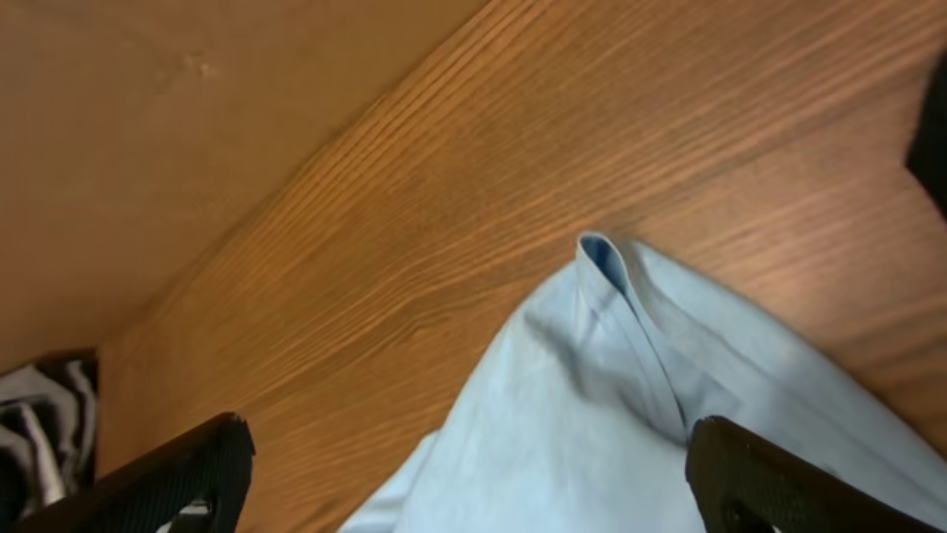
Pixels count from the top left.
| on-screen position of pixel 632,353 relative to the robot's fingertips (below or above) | above |
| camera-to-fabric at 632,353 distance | 234 mm |
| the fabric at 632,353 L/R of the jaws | right |
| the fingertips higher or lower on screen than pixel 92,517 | higher |
